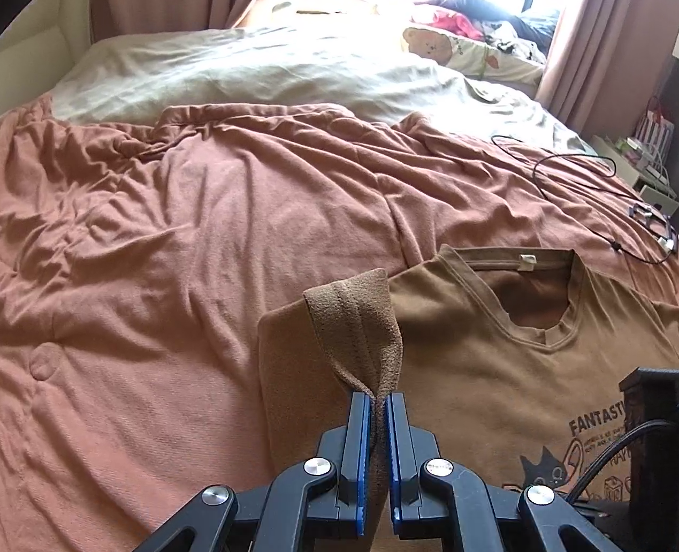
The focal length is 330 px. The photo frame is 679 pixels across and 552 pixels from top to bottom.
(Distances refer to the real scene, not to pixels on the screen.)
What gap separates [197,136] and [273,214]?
248 millimetres

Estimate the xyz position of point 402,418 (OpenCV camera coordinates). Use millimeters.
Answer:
(19, 45, 95)

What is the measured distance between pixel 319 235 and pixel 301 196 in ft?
0.218

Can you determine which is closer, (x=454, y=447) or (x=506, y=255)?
(x=454, y=447)

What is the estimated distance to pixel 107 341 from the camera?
0.784ft

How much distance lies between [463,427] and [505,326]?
115 mm

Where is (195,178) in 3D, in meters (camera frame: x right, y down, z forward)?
(-0.181, -0.125, 0.374)

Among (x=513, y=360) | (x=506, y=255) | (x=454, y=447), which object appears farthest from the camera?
(x=506, y=255)

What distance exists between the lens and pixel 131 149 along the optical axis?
16.05 inches

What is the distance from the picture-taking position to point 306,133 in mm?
448

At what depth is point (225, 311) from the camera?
0.263 metres

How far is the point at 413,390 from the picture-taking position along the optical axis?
230 millimetres

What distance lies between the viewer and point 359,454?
77 millimetres

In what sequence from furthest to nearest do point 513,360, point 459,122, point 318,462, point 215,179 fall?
1. point 459,122
2. point 215,179
3. point 513,360
4. point 318,462

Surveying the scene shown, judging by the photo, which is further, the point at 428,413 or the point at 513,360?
the point at 513,360

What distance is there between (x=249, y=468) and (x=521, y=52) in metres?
1.642

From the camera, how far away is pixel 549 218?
14.88 inches

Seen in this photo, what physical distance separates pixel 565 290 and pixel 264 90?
56.2 centimetres

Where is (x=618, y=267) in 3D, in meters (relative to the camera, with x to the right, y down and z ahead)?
(0.404, -0.027, 0.354)

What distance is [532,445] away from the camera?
0.200m

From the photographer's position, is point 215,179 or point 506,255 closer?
point 506,255

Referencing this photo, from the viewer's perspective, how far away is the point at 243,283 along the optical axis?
28.2 centimetres

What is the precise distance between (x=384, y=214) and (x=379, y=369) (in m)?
0.239
